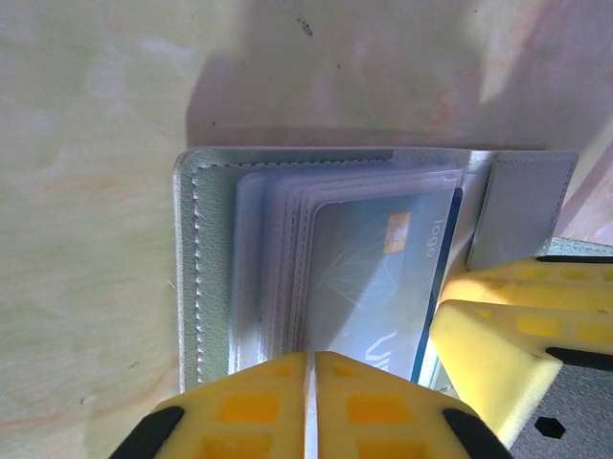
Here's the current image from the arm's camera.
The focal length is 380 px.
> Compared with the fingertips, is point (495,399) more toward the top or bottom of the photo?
Bottom.
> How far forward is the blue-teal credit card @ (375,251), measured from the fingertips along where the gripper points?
Around 0.012 m.
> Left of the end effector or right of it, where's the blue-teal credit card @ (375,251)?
Right.
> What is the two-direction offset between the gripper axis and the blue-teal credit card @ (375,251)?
0.016 m to the right / 0.022 m up.
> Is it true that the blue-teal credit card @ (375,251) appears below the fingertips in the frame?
No.
